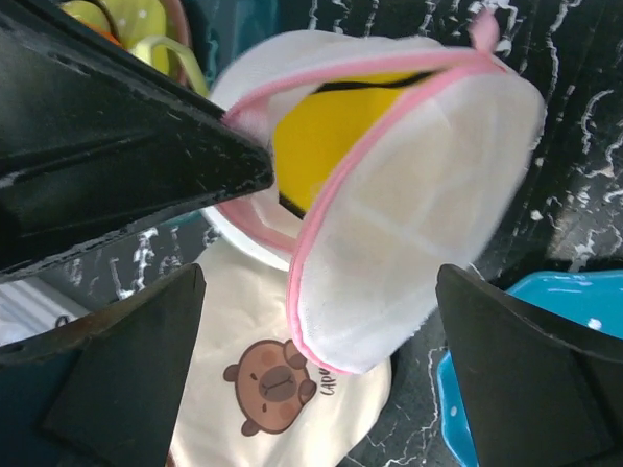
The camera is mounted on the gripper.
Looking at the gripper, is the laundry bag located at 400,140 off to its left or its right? right
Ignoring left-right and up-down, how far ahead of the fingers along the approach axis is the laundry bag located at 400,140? around 3.0 centimetres
